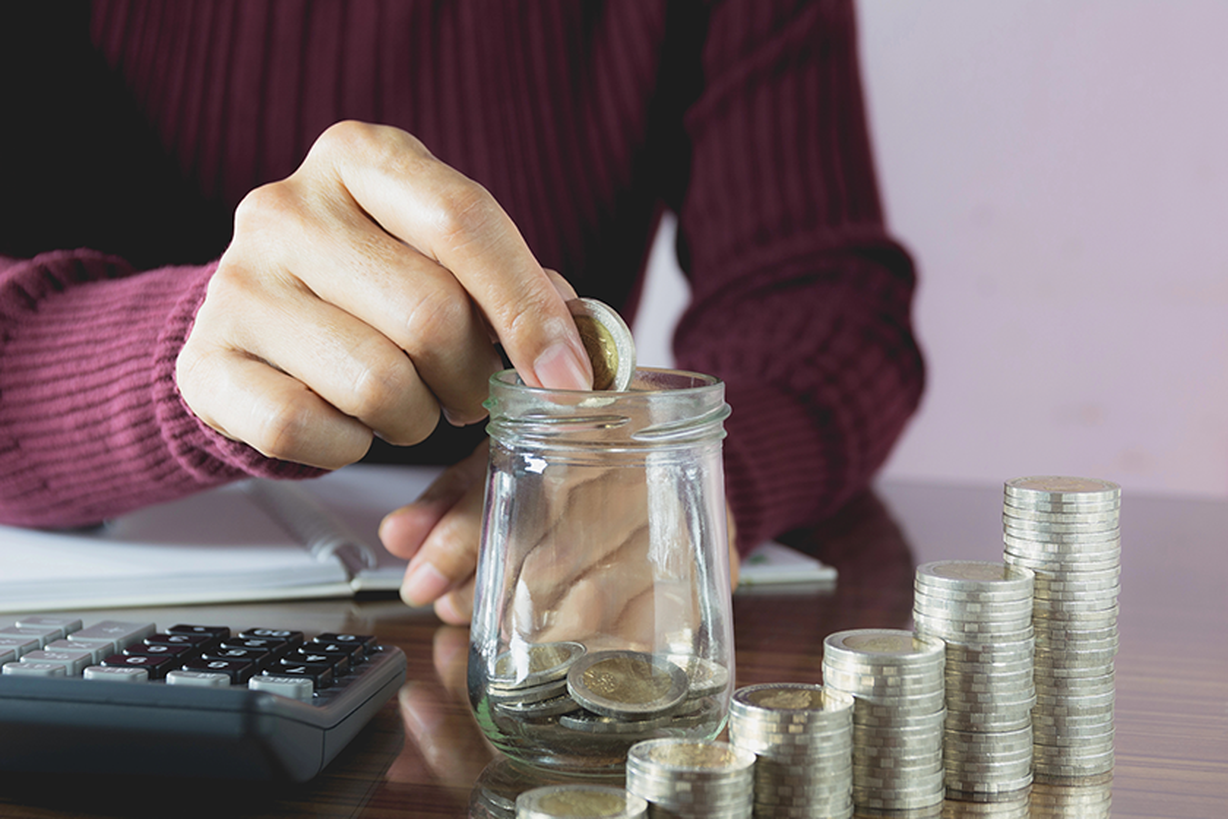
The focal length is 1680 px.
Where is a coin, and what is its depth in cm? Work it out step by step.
Pixel: (627, 685)
Edge pixels: (567, 679), (687, 689)
Size in the image = sqrt((687 - 567)**2 + (689 - 679)**2) = 120 px
Real size ~ 2.6 cm
Depth = focal length * real size / size in the image = 1680 * 2.6 / 120 = 36.4 cm
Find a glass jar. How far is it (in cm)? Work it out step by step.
Pixel: (603, 571)
Edge pixels: (585, 772), (641, 369)
Size in the image = sqrt((641 - 585)**2 + (772 - 369)**2) = 407 px
Real size ~ 9.0 cm
Depth = focal length * real size / size in the image = 1680 * 9.0 / 407 = 37.1 cm
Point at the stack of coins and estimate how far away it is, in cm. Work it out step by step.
Pixel: (1070, 617)
Edge pixels: (1062, 477), (1079, 781)
Size in the image = sqrt((1079 - 1062)**2 + (781 - 477)**2) = 304 px
Real size ~ 6.7 cm
Depth = focal length * real size / size in the image = 1680 * 6.7 / 304 = 37.0 cm
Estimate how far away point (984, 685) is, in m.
0.35
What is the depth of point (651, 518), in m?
0.37
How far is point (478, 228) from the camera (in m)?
0.41
